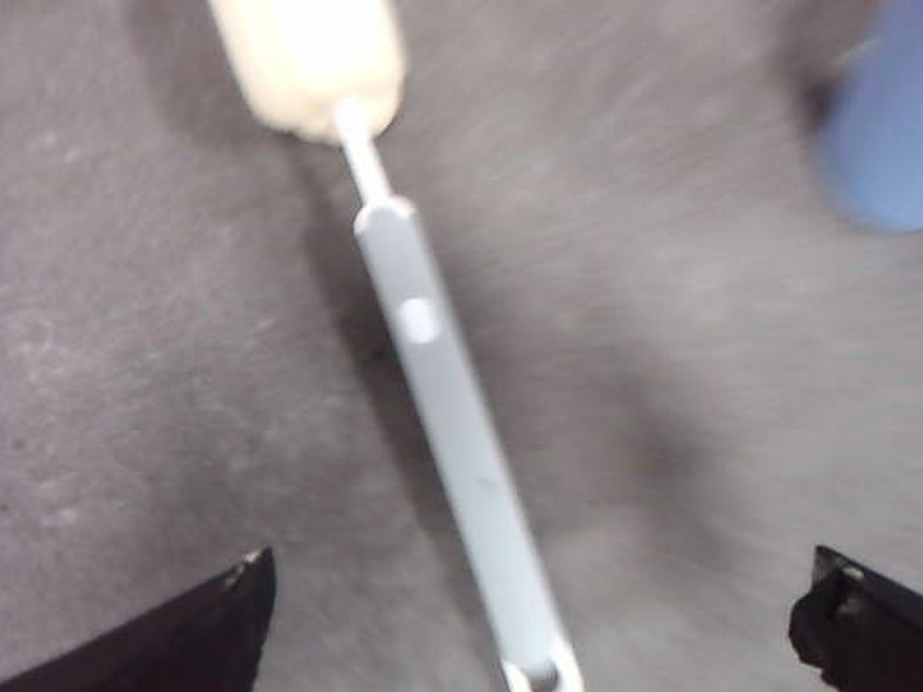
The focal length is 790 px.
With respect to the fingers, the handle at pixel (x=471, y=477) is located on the left.
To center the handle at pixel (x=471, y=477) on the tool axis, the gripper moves 2.3 cm left and 3.0 cm down.
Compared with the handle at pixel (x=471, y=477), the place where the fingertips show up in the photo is lower.
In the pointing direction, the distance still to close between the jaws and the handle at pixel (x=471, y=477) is 11.3 cm.
